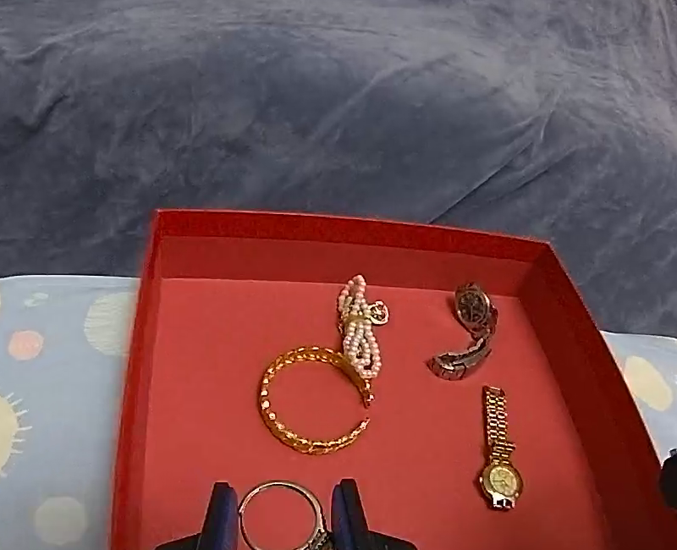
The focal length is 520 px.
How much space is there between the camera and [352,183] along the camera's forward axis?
0.700 meters

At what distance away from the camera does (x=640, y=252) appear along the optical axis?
0.818 meters

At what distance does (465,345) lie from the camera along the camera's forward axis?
0.304 metres

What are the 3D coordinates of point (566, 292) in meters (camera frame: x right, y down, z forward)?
(0.138, 0.006, 0.297)

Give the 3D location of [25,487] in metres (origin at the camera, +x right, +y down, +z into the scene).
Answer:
(-0.136, 0.088, 0.184)

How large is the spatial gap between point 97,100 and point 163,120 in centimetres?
9.1

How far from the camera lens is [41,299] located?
0.868ft

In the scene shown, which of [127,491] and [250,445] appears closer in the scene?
[127,491]

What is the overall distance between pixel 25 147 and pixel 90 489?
1.892 feet

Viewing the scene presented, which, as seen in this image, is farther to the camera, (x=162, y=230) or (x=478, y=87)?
(x=478, y=87)

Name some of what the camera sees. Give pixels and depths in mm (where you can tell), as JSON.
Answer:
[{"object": "blue-covered sofa", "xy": [244, 57], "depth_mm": 626}, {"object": "pink bead bracelet", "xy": [360, 327]}, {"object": "gold chain bracelet", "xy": [311, 399]}, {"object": "gold watch", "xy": [499, 450], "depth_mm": 247}, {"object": "red tray", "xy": [151, 344]}, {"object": "silver ring", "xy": [283, 524]}]

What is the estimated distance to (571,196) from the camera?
0.762m

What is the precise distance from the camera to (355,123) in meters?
0.669

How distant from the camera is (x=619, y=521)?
223 millimetres

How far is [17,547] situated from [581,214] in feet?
2.726

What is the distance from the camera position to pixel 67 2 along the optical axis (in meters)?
0.695

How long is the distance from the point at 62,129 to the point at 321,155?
1.123 feet

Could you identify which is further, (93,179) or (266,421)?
(93,179)
